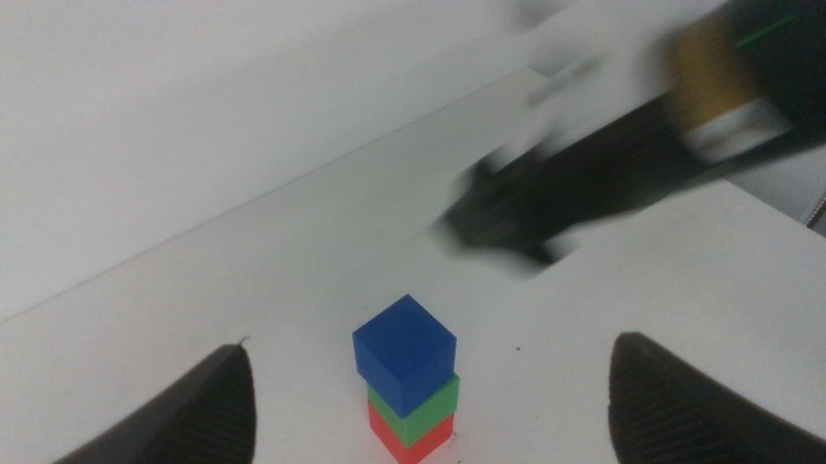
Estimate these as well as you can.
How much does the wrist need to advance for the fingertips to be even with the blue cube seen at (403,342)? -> approx. 245mm
